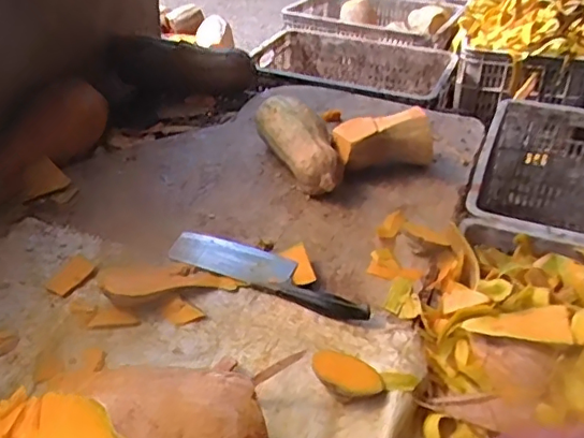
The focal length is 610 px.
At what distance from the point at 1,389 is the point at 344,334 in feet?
1.23

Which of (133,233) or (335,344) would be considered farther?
(133,233)

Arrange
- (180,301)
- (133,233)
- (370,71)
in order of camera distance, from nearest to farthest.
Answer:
(180,301) < (133,233) < (370,71)

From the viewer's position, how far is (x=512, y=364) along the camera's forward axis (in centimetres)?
69.6

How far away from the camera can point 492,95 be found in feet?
5.71

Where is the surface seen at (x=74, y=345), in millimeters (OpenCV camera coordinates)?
(-243, 141, 669)

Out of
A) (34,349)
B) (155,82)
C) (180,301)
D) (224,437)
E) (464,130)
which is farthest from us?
(155,82)

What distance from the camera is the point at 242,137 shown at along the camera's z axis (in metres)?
1.16

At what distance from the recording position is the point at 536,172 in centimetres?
143.3

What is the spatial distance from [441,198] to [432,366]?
0.38 m

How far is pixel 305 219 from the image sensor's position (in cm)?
92.0

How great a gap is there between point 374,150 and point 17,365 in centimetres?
65.6

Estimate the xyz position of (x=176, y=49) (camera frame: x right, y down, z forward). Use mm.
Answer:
(-255, -373, 1326)

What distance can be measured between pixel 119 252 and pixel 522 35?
4.366ft

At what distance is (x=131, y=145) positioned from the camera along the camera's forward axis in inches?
43.97

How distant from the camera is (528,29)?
5.494 feet

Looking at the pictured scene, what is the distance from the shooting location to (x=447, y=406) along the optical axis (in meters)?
0.65

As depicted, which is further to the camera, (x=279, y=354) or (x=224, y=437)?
(x=279, y=354)

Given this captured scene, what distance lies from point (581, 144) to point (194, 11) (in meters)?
1.76

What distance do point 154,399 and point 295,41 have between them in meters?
1.54

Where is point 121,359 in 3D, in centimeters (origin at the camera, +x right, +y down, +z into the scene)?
(-18.5, 15.2, 65.0)

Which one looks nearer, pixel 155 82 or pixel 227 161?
pixel 227 161

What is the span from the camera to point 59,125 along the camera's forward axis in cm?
105.6
